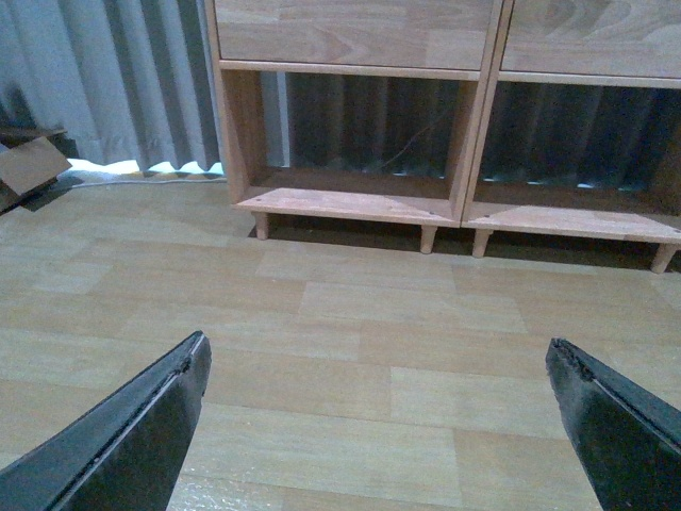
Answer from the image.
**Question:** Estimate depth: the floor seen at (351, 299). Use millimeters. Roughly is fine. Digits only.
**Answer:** 1000

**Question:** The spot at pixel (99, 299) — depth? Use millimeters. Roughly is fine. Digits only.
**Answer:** 981

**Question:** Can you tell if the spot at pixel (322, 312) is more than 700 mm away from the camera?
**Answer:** Yep.

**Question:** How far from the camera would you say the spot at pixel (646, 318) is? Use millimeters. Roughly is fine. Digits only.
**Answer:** 962

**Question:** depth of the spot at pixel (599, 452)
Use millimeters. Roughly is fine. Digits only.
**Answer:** 84

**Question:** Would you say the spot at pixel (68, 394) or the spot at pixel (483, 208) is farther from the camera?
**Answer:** spot at pixel (483, 208)

